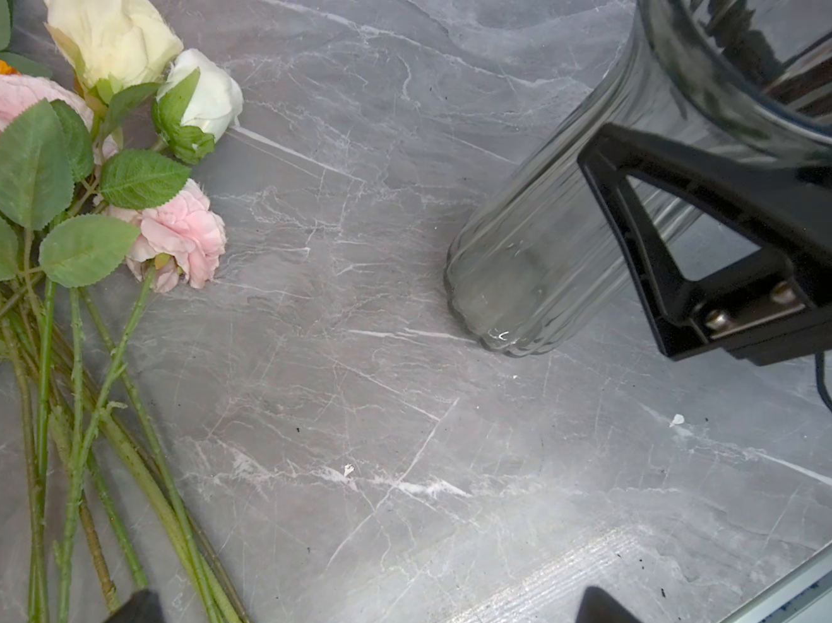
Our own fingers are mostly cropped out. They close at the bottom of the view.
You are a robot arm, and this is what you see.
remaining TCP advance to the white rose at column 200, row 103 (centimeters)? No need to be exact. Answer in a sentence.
Ignoring sideways offset, the white rose at column 200, row 103 is ahead of the fingertips along the gripper's pointing direction by 26cm.
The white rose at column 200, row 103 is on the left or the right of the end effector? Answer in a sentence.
In the photo, the white rose at column 200, row 103 is found to the left of the gripper.
